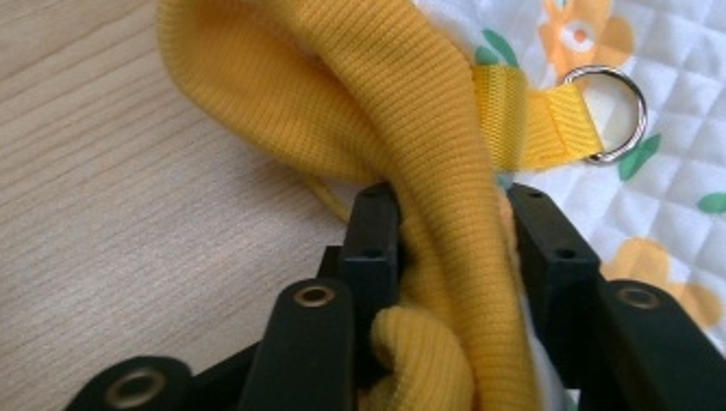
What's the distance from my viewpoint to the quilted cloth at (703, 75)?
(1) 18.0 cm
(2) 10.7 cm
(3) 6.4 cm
(2)
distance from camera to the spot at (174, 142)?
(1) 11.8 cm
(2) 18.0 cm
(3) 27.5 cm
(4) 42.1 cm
(1)
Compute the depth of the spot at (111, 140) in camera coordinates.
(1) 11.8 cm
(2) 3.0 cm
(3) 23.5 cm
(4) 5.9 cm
(1)
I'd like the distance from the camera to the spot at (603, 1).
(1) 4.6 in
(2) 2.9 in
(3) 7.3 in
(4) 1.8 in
(1)
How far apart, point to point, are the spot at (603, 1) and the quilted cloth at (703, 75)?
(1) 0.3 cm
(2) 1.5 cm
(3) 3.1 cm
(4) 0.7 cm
(3)
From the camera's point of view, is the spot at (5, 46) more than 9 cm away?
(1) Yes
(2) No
(1)
